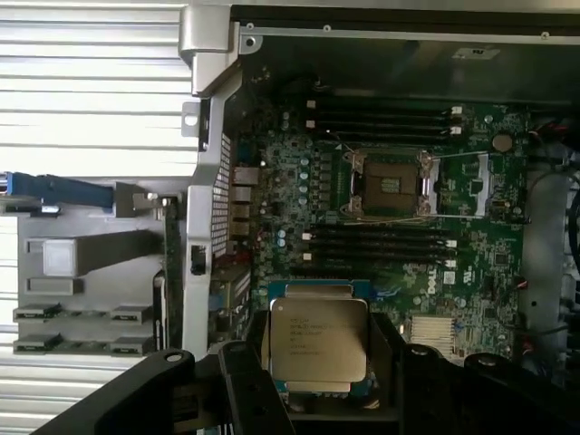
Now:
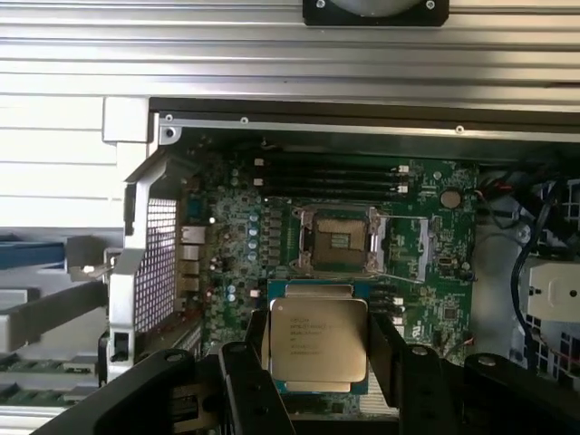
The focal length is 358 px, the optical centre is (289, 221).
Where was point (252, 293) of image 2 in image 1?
[304, 236]
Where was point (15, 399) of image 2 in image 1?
[61, 347]
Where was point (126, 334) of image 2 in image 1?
[203, 247]
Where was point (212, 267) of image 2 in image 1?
[262, 212]
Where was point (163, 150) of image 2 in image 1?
[239, 64]
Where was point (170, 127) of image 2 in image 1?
[251, 36]
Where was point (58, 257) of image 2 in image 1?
[107, 201]
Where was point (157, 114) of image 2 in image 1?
[237, 23]
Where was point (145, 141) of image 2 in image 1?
[225, 50]
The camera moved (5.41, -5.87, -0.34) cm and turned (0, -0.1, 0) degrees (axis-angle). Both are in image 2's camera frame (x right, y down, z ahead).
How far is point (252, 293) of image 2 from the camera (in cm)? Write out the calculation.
Match in image 1: (304, 236)
Lens distortion: small
With the camera's turn undone = (304, 236) rotated by (0, 0.1, 0) degrees = (305, 236)
Shift in y = 236 - 293 = -57 px
Pixels from centre = 236 - 221 = 15 px
Depth = (focal length × move down - pixels from centre × move ahead) / shift = (358 × (-5.87) - 15 × (-0.34)) / (-57) = (-2101.46 - (-5.1)) / (-57) = -2096.36 / (-57) = 36.8 cm
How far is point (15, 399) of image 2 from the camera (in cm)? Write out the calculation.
Match in image 1: (61, 347)
Lens distortion: small
With the camera's turn undone = (61, 347) rotated by (0, 0.1, 0) degrees = (62, 347)
Shift in y = 347 - 399 = -52 px
Pixels from centre = 347 - 221 = 126 px
Depth = (focal length × move down - pixels from centre × move ahead) / shift = (358 × (-5.87) - 126 × (-0.34)) / (-52) = (-2101.46 - (-42.84)) / (-52) = -2058.62 / (-52) = 39.6 cm
